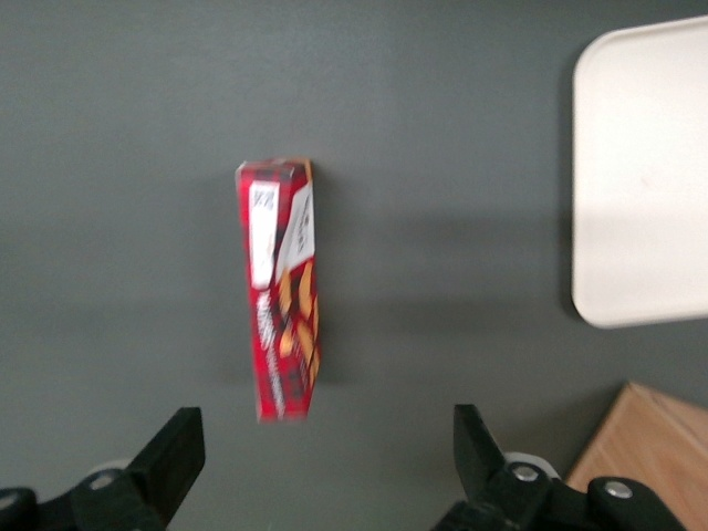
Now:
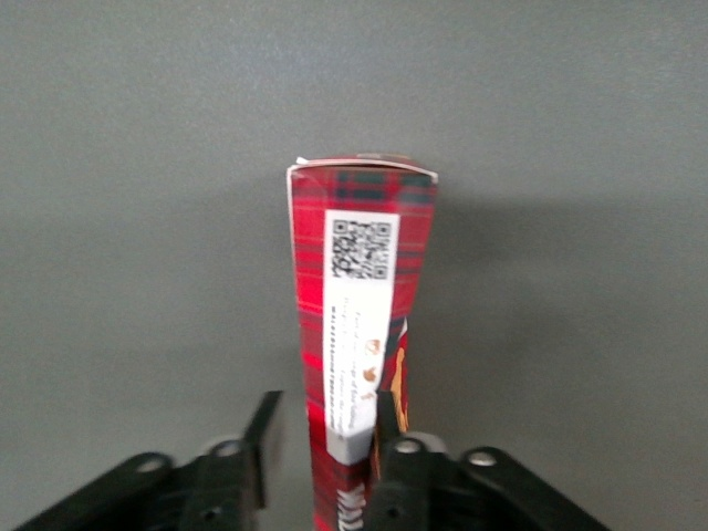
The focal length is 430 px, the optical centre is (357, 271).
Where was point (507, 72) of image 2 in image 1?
[357, 115]
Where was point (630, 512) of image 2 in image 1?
[445, 363]
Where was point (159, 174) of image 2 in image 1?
[178, 165]
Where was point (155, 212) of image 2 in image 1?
[175, 186]
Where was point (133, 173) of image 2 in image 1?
[164, 164]
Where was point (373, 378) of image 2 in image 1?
[269, 249]
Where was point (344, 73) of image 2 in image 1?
[274, 115]
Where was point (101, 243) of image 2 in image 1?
[145, 202]
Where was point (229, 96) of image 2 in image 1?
[215, 125]
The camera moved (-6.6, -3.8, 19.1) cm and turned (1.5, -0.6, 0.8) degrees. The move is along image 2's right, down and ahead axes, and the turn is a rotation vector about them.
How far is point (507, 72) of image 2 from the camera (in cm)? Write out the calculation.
In image 1: (357, 115)
Lens distortion: small
With the camera's turn undone = (357, 115) rotated by (-1.5, 0.6, -0.8) degrees = (359, 128)
Disparity in x = 359 - 507 = -148 px
Pixels from centre = 359 - 357 = 2 px
Depth = (focal length × move right - pixels from centre × move ahead) / disparity = (430 × (-6.6) - 2 × 19.1) / (-148) = (-2838 - 38.2) / (-148) = -2876.2 / (-148) = 19.4 cm
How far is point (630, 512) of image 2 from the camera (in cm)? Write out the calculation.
In image 1: (445, 363)
Lens distortion: small
With the camera's turn undone = (445, 363) rotated by (-1.5, 0.6, -0.8) degrees = (452, 374)
Disparity in x = 452 - 630 = -178 px
Pixels from centre = 452 - 357 = 95 px
Depth = (focal length × move right - pixels from centre × move ahead) / disparity = (430 × (-6.6) - 95 × 19.1) / (-178) = (-2838 - 1814.5) / (-178) = -4652.5 / (-178) = 26.1 cm
